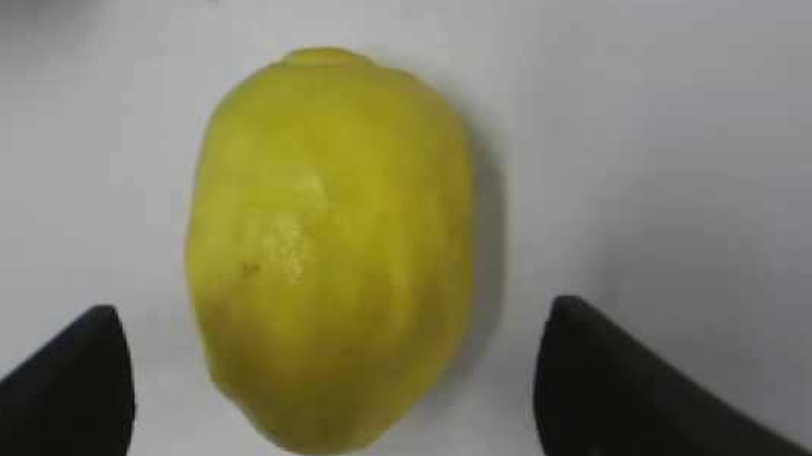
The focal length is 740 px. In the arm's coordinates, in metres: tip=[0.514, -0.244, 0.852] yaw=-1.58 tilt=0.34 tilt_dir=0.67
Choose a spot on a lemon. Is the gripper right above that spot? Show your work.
Lemon: at (331, 237)
Spot straight below the gripper: (354, 330)
Gap right in the image ≈ -0.004 m
Gap up in the image ≈ 0.017 m
Image right, in the arm's axes = (cos(yaw), sin(yaw)) = (cos(-1.58), sin(-1.58)) = (-0.009, -1.000)
Image up, in the arm's axes = (-sin(yaw), cos(yaw)) = (1.000, -0.009)
Move = gap right * image right + gap up * image up = -0.004 * (-0.009, -1.000) + 0.017 * (1.000, -0.009) = (0.017, 0.004) m
Target = tip + move = (0.514, -0.244) + (0.017, 0.004) = (0.531, -0.240) m
Distance to move = sqrt(0.017^2 + 0.004^2) = 0.017 m
Lined up (within 0.02 m)? 0.017 < 0.02, so yes
